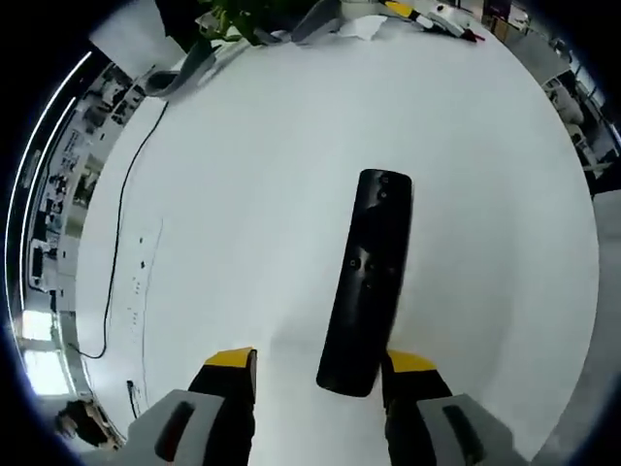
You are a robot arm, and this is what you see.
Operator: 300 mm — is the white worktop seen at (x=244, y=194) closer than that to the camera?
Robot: Yes
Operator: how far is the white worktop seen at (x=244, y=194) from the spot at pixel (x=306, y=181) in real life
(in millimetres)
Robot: 55
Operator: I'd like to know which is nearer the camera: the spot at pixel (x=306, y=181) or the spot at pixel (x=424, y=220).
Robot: spot at pixel (x=424, y=220)
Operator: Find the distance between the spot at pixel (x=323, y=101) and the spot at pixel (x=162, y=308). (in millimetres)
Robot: 270
